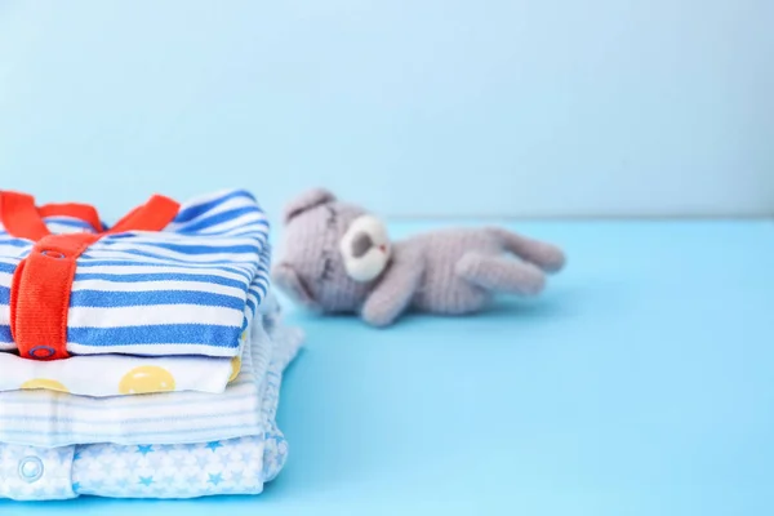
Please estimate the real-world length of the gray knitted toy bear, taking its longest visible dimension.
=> 150 millimeters.
